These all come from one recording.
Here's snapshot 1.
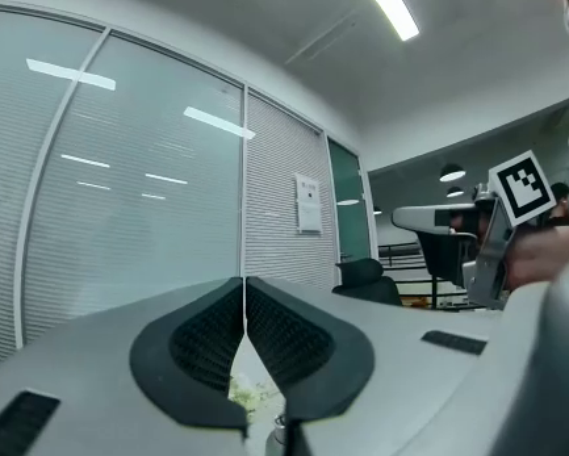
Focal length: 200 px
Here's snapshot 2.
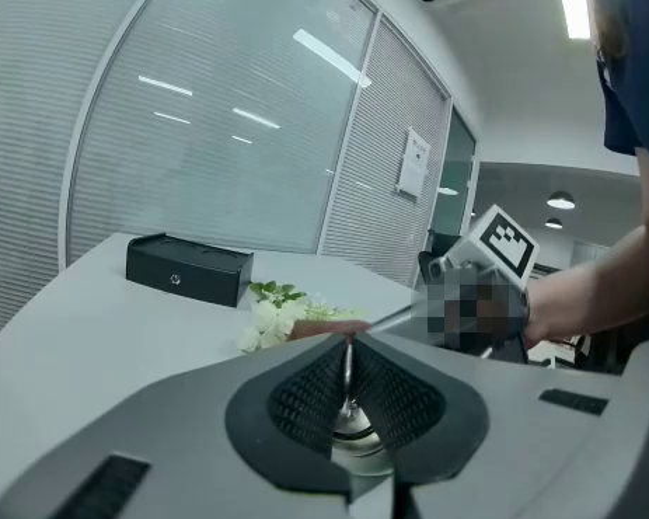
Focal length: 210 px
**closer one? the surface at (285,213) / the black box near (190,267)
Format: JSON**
{"estimate": "black box near (190,267)"}

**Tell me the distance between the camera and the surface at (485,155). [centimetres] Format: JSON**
{"estimate_cm": 196.7}

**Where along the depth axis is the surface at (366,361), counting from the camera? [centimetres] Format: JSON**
{"estimate_cm": 9.7}

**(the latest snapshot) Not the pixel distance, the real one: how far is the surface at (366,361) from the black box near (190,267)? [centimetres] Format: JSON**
{"estimate_cm": 39.0}

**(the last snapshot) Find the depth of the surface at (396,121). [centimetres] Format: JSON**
{"estimate_cm": 116.3}

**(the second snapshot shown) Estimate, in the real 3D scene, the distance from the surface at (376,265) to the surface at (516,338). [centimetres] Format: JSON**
{"estimate_cm": 130.0}

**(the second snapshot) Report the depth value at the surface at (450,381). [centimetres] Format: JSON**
{"estimate_cm": 5.8}

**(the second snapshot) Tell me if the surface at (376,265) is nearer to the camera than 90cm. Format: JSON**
{"estimate": false}

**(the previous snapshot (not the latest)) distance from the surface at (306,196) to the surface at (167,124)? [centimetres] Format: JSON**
{"estimate_cm": 119.5}

